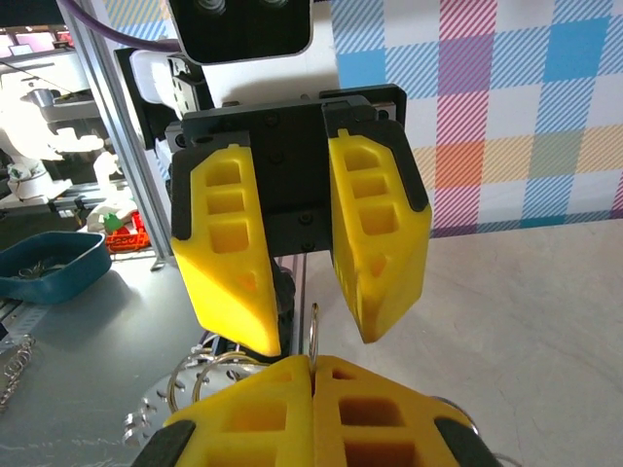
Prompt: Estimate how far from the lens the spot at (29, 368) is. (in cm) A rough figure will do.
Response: 56 cm.

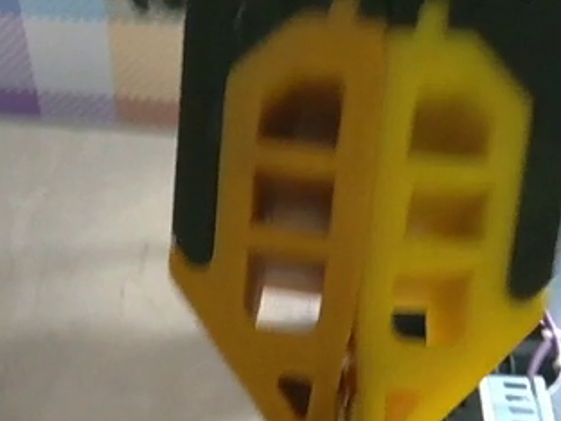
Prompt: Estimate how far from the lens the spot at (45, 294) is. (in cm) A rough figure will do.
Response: 55 cm.

